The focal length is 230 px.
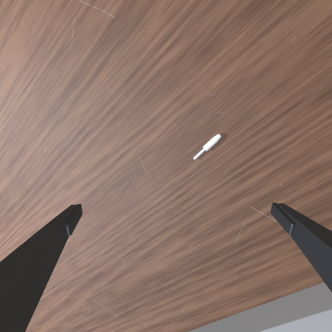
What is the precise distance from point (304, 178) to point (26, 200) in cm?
40.6

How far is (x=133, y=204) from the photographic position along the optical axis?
1.077ft

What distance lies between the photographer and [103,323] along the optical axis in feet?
1.37

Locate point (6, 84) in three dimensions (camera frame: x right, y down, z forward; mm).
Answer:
(-233, -119, 322)

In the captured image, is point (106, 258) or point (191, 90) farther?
point (106, 258)

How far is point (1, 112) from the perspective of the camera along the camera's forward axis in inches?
13.33

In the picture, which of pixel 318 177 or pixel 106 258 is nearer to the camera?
pixel 318 177

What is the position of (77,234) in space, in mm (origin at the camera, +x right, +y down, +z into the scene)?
(-145, 111, 370)

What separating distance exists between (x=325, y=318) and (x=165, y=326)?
0.42 m

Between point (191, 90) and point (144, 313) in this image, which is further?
point (144, 313)

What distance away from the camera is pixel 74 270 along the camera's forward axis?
1.298 ft

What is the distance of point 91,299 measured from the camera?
1.334 ft

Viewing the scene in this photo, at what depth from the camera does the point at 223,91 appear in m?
0.26

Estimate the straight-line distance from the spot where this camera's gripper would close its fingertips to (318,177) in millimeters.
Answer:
205

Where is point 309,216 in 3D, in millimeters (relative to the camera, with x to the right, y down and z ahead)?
(160, 57, 276)

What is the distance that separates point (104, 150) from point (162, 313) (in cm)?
27.5

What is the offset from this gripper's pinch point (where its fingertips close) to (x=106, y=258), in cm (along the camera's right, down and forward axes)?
(-10.1, 12.7, 24.1)

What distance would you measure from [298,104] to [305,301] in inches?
23.99

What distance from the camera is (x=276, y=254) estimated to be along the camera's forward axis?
298 millimetres

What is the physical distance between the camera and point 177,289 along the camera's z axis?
352 millimetres

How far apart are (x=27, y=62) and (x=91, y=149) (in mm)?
147

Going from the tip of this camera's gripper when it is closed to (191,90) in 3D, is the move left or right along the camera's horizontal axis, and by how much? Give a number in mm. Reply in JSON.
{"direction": "right", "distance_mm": 23}

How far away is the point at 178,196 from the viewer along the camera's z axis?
307 millimetres

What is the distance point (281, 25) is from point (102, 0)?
19.2cm
